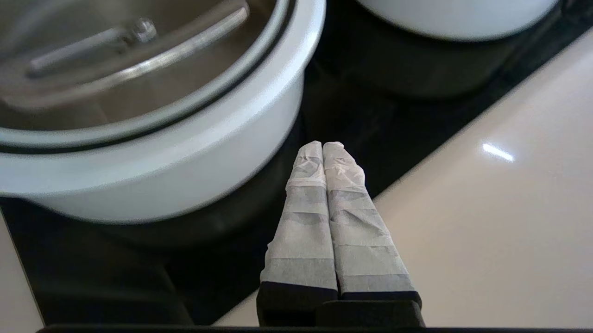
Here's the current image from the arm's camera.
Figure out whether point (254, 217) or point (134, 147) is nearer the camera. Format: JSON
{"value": "point (134, 147)"}

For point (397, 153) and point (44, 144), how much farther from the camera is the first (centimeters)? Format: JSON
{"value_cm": 14.5}

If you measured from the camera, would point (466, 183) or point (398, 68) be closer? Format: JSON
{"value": "point (466, 183)"}

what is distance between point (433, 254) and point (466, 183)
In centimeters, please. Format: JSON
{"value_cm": 8.5}

